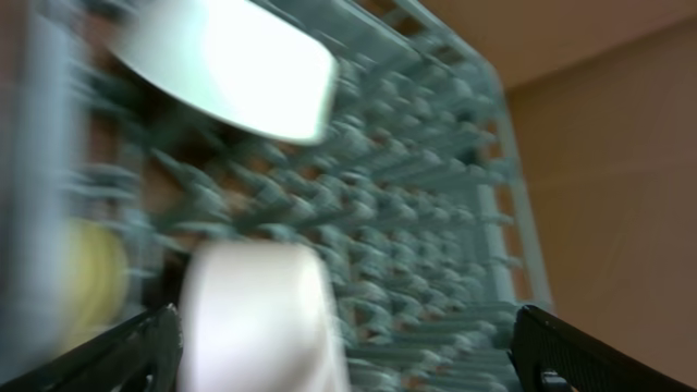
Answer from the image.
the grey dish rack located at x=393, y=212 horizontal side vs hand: Right
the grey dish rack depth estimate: 38 centimeters
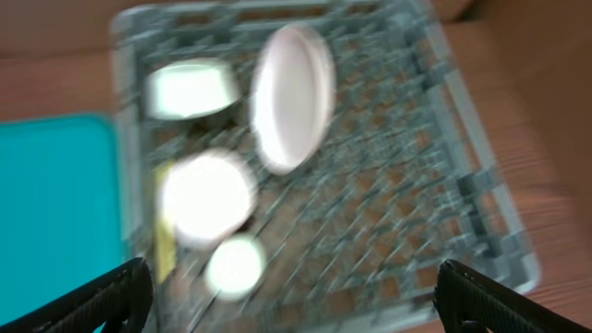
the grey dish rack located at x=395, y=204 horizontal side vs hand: Right
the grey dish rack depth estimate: 48 centimeters
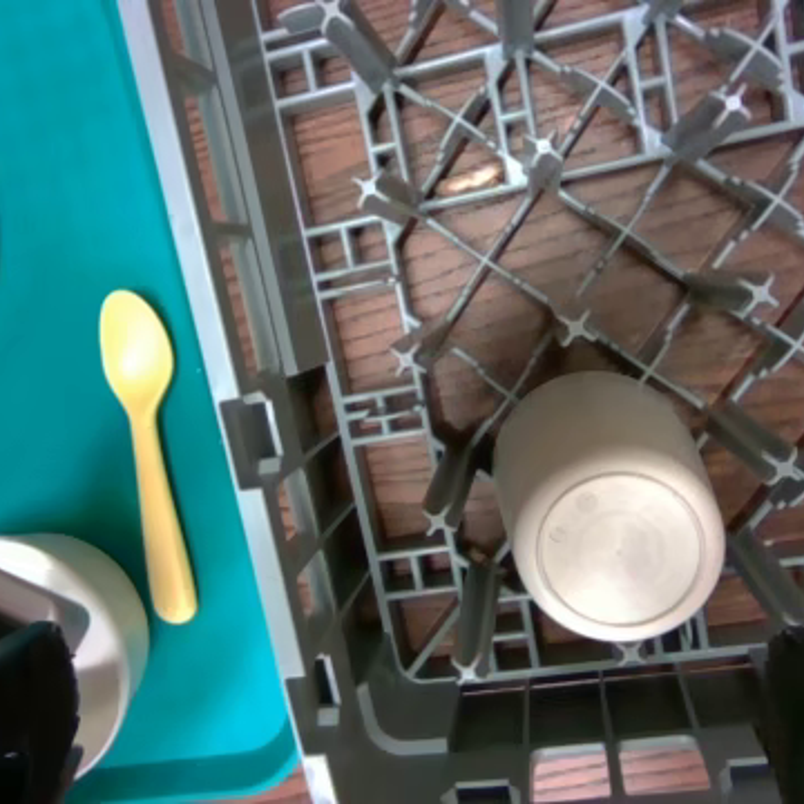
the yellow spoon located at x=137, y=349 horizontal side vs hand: Left
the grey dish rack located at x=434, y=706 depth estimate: 31 centimeters
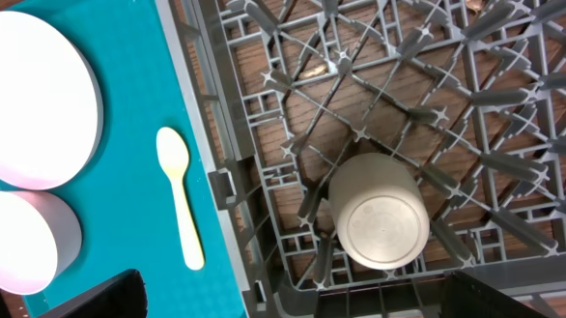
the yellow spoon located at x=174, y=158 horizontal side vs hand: Left
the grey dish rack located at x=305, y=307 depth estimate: 30 centimeters
